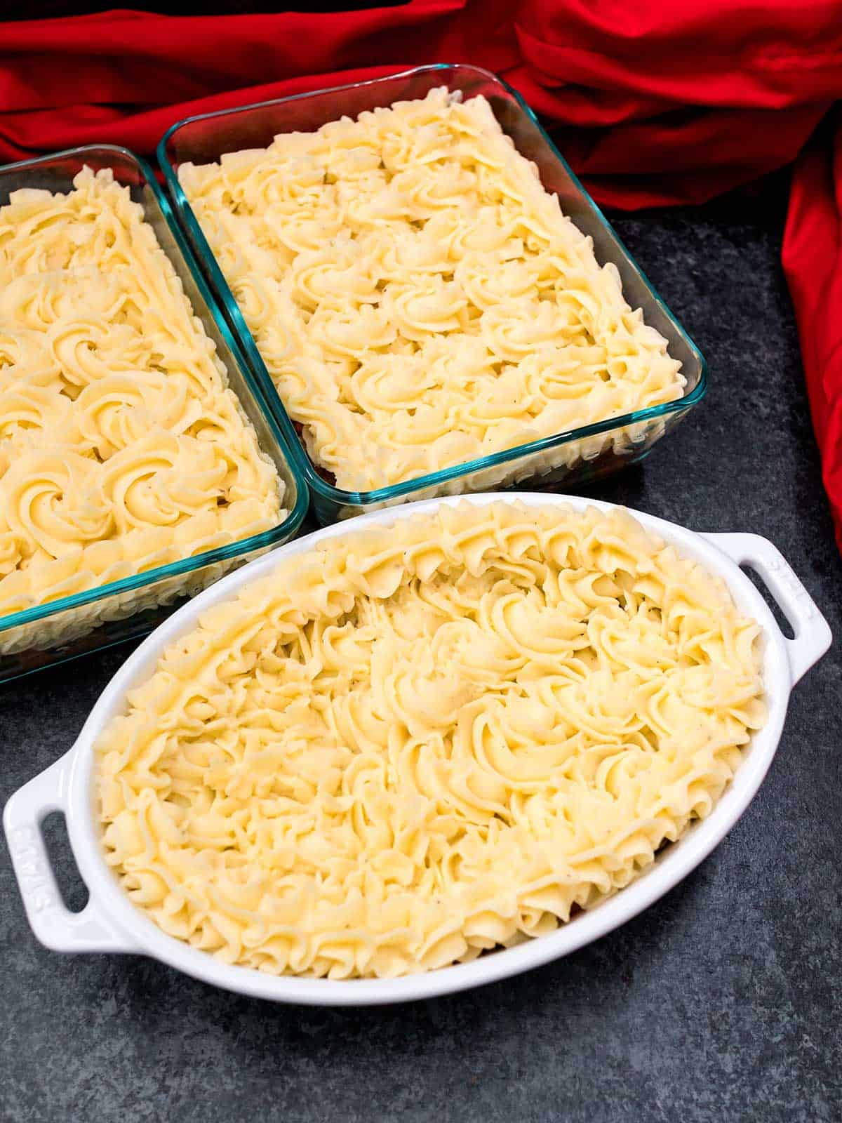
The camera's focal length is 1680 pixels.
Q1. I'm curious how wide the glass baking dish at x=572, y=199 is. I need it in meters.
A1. roughly 0.174 m

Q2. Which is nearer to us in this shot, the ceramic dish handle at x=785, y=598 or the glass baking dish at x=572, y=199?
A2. That's the ceramic dish handle.

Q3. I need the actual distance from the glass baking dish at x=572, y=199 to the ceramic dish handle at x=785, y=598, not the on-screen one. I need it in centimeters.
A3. Around 23.2 cm.

